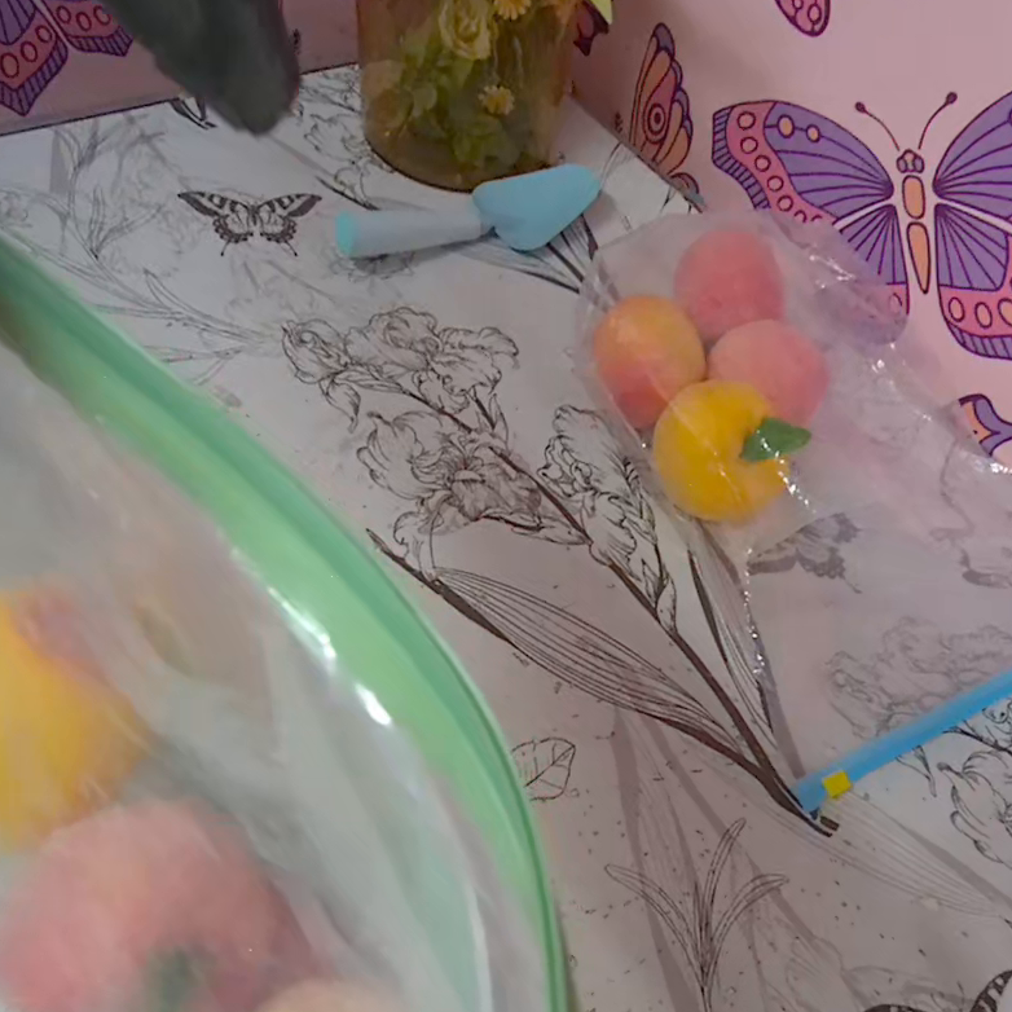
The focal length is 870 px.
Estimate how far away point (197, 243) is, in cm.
56.1
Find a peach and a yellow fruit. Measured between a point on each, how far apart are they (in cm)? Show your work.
Peach: pixel (651, 357), depth ≈ 48.2 cm
Yellow fruit: pixel (721, 487), depth ≈ 46.0 cm
Gap in the image plane ≈ 7.8 cm
Depth gap = 48.2 - 46.0 = 2.2 cm
Straight-line distance = √(gap in the image plane² + depth gap²) = √(7.8² + 2.2²) = 8.1 cm
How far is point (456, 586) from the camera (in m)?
0.455
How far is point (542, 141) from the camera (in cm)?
64.6
